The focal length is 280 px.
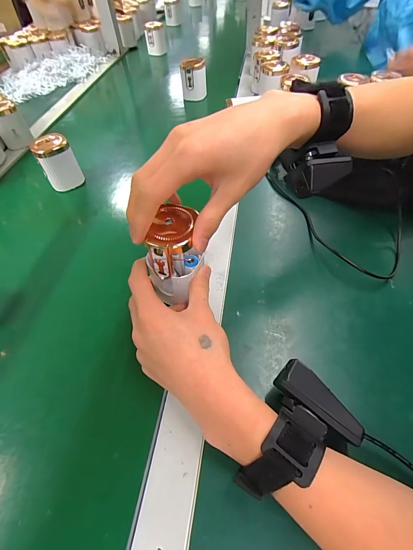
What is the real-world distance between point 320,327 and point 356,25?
1.208 meters

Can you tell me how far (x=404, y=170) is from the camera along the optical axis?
37.9cm

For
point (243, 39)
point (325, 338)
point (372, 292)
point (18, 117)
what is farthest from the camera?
point (243, 39)

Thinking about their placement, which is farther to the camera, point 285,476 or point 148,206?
point 148,206

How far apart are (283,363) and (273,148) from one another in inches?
7.88

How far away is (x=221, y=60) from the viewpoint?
1.255 metres

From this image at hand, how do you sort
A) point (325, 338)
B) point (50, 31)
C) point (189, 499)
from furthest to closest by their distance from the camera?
point (50, 31), point (325, 338), point (189, 499)

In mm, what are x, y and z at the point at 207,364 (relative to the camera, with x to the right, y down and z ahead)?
(0, 69, 214)

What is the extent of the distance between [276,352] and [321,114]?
222 mm

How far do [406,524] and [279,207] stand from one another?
35.6 cm

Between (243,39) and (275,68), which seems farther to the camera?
(243,39)

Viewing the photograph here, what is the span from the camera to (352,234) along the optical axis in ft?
1.253

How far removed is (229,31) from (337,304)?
1.418 m

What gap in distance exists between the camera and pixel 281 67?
56.1 cm

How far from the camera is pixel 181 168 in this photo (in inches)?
8.12

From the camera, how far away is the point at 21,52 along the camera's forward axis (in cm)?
80.0

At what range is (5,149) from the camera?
1.835 ft

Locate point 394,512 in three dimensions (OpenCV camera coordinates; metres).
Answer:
(0.112, 0.141, 0.164)

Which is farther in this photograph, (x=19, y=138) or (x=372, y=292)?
(x=19, y=138)

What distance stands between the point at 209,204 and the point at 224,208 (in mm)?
13

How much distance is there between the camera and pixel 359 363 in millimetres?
278

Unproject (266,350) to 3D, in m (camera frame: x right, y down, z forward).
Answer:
(0.062, 0.079, 0.287)

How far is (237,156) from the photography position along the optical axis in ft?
0.691
